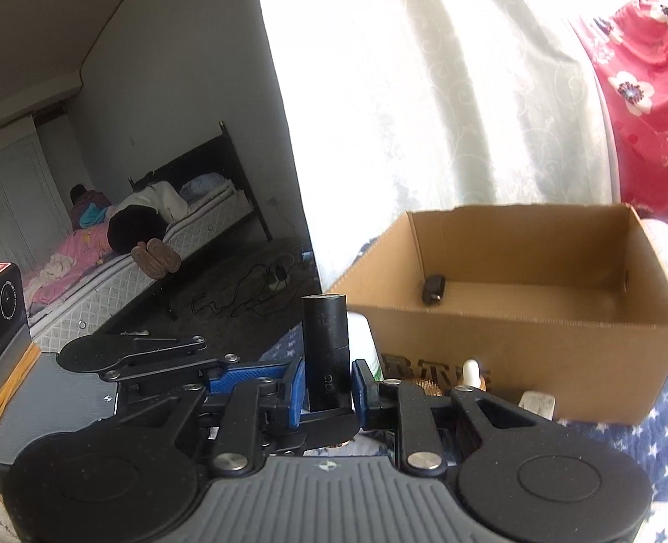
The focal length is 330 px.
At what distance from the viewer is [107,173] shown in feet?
10.13

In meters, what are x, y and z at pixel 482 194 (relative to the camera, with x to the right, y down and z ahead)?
(0.468, -0.247, 0.962)

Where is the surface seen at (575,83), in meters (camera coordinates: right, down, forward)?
(0.774, -0.614, 0.726)

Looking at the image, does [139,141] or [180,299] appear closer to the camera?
[180,299]

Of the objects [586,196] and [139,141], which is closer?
[586,196]

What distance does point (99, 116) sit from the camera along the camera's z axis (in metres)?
2.71

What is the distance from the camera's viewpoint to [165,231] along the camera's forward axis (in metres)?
1.81

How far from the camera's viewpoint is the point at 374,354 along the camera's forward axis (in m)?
0.26

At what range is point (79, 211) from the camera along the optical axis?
6.390ft

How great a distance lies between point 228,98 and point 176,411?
95.68 inches

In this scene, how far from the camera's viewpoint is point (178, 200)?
1961 millimetres

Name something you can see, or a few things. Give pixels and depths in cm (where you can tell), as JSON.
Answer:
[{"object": "white charger", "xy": [538, 401], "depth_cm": 19.9}, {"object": "black tube", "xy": [324, 330], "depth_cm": 12.9}, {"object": "open cardboard box", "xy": [553, 361], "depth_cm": 19.9}, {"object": "dropper bottle", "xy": [471, 368]}]

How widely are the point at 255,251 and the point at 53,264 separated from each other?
1.47m

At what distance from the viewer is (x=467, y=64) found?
0.75 m

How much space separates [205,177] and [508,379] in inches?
94.07

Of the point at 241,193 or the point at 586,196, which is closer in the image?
the point at 586,196

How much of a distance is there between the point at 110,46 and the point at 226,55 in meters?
1.70

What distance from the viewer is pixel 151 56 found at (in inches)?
81.75
